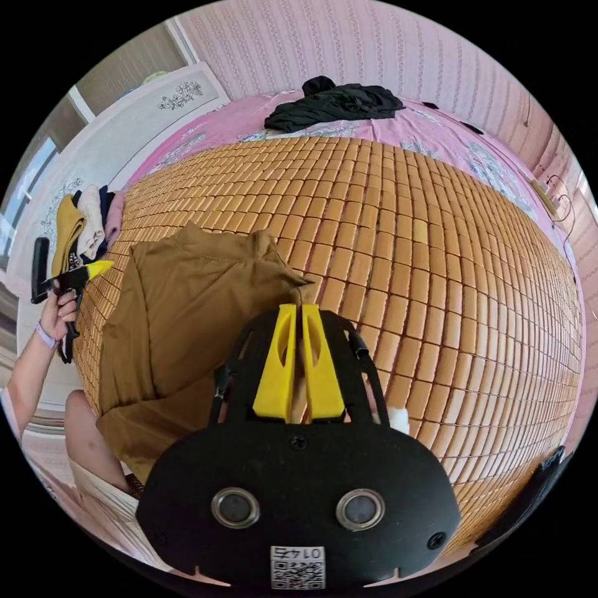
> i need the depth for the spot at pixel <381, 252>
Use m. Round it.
Depth: 0.17 m.
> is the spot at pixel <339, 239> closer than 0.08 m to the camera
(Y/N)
N
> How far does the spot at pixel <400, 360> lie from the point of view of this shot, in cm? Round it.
Maybe 14 cm.
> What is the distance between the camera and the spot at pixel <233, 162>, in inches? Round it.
Around 11 in.
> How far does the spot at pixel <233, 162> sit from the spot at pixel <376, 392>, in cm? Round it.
They're about 44 cm apart.
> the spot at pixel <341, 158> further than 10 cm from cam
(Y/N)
Y
